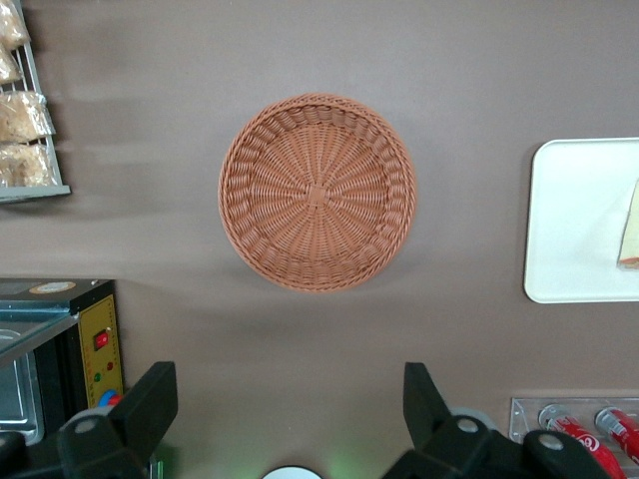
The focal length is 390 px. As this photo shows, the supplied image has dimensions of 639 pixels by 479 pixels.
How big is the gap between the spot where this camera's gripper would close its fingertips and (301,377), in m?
0.55

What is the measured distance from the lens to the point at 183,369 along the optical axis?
68.7 centimetres

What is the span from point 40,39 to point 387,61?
0.53 m

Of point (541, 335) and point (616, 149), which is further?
point (541, 335)

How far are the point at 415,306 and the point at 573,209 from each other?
298mm

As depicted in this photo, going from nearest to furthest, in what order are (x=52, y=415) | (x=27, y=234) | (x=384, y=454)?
(x=52, y=415), (x=27, y=234), (x=384, y=454)

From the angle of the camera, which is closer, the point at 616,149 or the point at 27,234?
the point at 616,149

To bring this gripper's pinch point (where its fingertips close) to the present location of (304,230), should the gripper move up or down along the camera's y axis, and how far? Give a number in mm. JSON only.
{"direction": "up", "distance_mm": 76}

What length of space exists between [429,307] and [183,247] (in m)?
0.43

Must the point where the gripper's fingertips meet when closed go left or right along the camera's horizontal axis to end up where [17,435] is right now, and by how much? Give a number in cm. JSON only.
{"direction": "left", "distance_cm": 7.1}

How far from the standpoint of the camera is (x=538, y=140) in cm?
60.3

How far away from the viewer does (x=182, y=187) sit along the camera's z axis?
627mm

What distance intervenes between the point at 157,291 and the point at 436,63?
584 millimetres

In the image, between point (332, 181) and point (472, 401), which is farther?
point (472, 401)

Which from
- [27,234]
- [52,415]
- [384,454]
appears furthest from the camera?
[384,454]

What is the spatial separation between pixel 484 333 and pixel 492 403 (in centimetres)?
13.6

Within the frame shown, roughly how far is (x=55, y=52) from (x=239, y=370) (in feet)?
1.93

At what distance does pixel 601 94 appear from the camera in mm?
589

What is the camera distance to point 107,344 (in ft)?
2.07

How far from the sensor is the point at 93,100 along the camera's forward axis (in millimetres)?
605

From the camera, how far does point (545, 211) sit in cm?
62.2

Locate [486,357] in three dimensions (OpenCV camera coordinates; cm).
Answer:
(28.7, 19.7, 67.3)

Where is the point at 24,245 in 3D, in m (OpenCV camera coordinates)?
(-0.504, 0.002, 0.651)

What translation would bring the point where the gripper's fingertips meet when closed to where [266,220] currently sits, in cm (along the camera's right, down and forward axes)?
(-7.8, -9.2, 46.0)

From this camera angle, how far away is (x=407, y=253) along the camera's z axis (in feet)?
2.10

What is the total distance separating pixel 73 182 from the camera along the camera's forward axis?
62.9 centimetres

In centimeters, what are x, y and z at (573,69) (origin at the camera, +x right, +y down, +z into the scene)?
(38.1, -26.6, 58.3)
